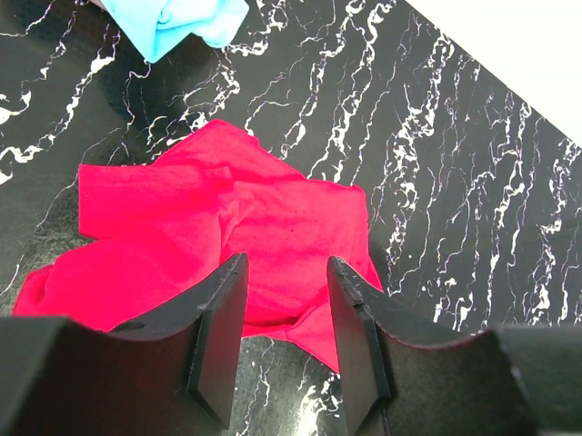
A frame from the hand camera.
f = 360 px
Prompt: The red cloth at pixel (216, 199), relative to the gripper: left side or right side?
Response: left

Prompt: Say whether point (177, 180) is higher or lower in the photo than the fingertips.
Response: Higher

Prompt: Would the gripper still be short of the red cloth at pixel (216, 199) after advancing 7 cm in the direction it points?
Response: Yes

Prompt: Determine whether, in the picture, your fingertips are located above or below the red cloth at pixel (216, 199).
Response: Below

